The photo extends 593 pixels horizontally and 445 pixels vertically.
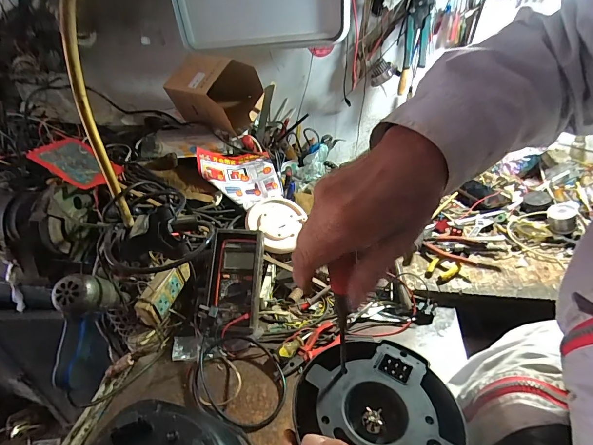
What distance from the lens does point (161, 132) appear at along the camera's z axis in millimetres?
918

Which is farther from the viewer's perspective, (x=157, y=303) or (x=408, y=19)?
(x=408, y=19)

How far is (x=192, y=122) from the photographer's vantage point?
3.286 feet

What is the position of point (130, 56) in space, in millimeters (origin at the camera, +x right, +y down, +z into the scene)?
(-532, -531, 1053)

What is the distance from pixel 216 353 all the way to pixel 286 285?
20.1 centimetres

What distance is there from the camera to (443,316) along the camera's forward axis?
70.3 centimetres

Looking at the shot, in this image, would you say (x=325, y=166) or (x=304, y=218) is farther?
(x=325, y=166)

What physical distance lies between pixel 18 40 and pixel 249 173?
0.848m

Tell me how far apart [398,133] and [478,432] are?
0.294 metres

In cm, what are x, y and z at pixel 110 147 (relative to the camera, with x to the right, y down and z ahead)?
(-51.0, -20.6, 89.6)

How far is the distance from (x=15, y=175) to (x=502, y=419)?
1024mm

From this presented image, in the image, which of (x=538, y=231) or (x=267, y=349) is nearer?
(x=267, y=349)

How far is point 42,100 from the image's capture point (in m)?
0.902

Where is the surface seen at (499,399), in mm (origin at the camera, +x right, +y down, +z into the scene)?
(187, 164, 326)

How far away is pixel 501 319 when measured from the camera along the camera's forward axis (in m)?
0.701

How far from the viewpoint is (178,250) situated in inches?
17.03

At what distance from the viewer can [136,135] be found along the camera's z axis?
995mm

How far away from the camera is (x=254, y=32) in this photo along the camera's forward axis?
1.082 m

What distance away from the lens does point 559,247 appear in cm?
79.7

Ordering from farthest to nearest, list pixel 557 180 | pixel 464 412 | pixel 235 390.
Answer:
pixel 557 180, pixel 235 390, pixel 464 412

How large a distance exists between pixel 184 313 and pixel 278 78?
78.0cm

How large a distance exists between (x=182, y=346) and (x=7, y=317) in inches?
20.89

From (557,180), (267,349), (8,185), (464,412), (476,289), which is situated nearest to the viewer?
(464,412)
